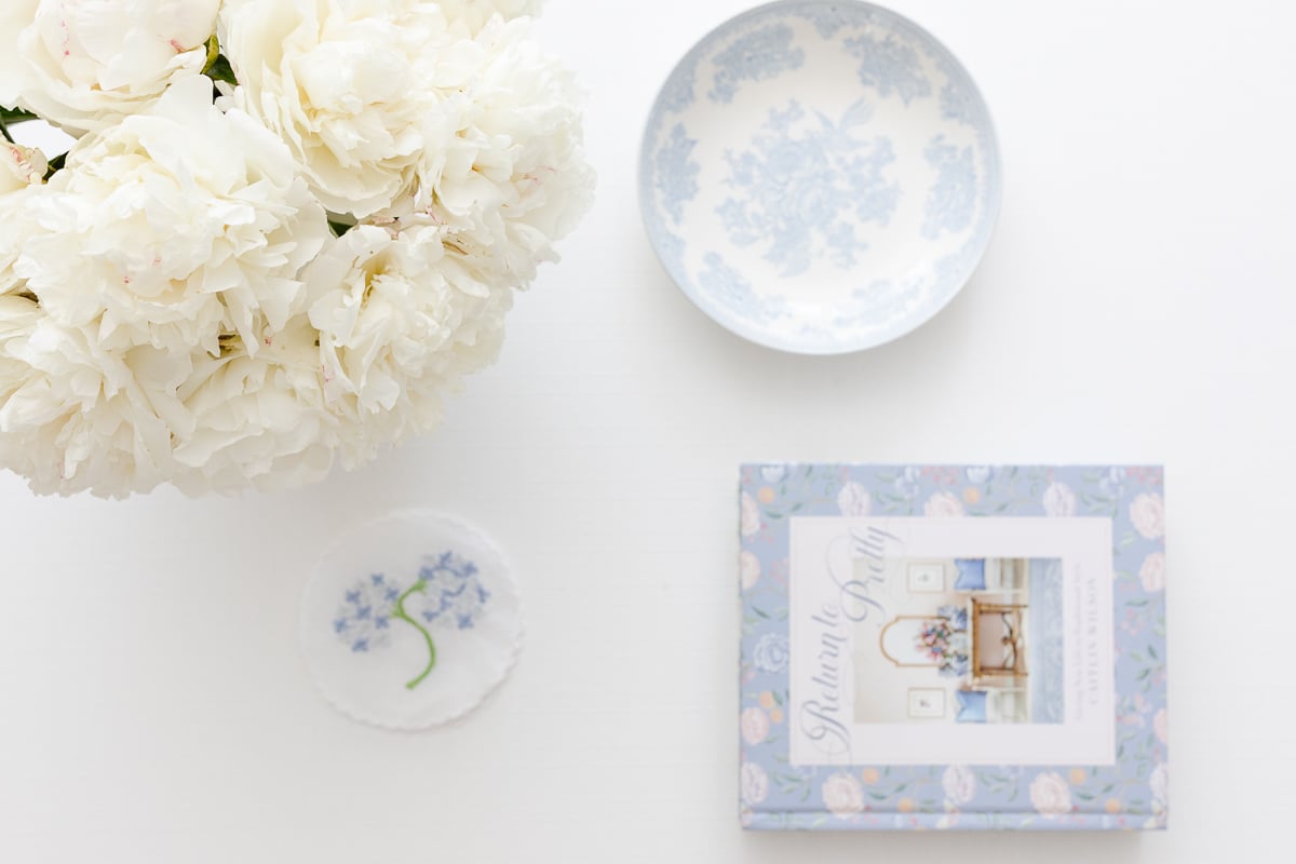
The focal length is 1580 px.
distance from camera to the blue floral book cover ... 38.1 inches.
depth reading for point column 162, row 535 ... 38.9 inches.
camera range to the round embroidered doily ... 38.7 inches.
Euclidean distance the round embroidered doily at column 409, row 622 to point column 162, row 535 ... 6.5 inches.
